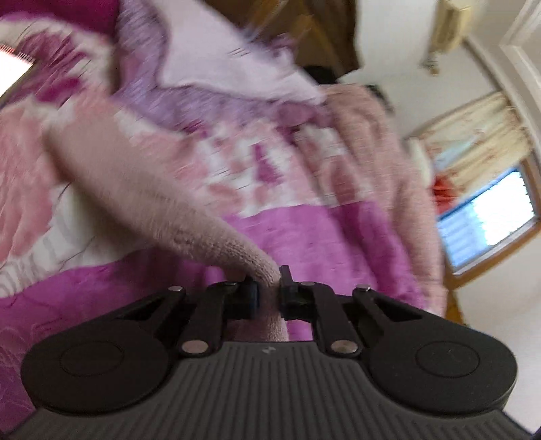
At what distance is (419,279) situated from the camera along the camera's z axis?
721mm

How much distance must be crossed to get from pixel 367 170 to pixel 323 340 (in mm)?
670

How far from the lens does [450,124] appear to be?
199.6 cm

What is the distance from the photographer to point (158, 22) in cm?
24.4

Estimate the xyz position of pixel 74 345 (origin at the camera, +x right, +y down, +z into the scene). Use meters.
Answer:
(-0.055, 0.037, 0.048)

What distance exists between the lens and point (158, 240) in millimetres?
120

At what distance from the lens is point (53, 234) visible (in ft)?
0.384

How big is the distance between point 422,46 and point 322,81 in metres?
1.484

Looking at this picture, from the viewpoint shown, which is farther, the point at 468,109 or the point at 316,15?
the point at 468,109

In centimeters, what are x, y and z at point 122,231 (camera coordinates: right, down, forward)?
(-11.2, 1.4, 16.8)

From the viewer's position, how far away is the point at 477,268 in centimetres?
209.8

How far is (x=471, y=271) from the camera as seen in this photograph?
2140 millimetres

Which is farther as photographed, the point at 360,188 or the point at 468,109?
the point at 468,109

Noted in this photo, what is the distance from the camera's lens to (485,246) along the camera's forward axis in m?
2.134

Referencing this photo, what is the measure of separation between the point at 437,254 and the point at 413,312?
3.252 feet

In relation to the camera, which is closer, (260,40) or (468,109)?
(260,40)

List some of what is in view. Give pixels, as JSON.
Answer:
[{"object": "pink sweater", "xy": [152, 189]}, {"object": "window", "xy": [490, 216]}]

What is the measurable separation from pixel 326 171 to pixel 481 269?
2.751m
